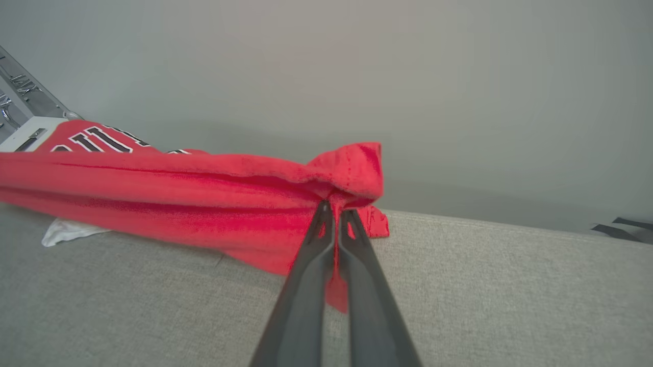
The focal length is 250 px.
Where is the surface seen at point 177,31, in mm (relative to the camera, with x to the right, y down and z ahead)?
(-178, -180, 294)

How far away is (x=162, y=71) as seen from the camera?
35.3 cm

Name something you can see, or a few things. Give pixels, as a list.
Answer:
- garment [178,188]

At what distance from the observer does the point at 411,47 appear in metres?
0.251

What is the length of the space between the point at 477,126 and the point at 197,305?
1.148 feet

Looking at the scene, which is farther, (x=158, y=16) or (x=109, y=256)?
(x=158, y=16)

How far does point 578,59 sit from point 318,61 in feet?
0.838

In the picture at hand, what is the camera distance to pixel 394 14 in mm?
230

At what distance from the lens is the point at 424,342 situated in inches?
6.30

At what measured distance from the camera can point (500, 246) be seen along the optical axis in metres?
0.205

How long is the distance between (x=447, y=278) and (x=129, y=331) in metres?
0.232

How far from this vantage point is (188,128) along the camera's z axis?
44.9 cm

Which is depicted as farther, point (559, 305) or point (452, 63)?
point (452, 63)

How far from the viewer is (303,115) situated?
36.2cm

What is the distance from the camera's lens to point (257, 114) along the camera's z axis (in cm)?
38.1

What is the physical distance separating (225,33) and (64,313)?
300mm

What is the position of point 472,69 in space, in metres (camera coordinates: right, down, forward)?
(0.151, -0.116, 0.256)

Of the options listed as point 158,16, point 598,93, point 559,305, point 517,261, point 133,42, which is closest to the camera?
point 559,305
